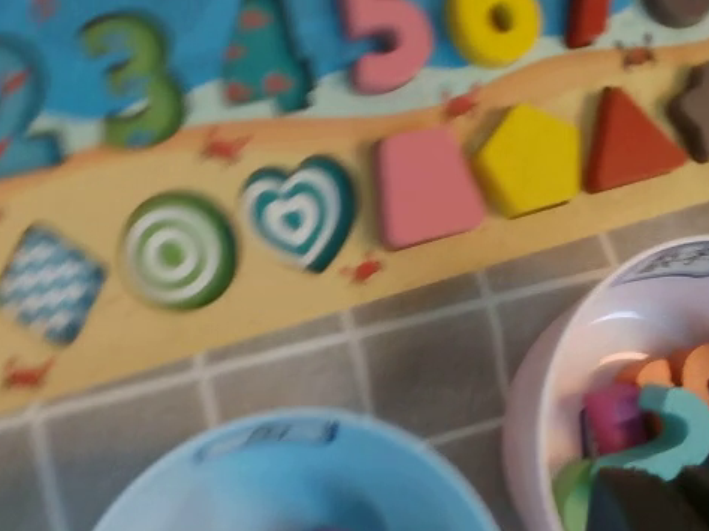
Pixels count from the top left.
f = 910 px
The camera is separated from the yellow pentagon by 11 inches.
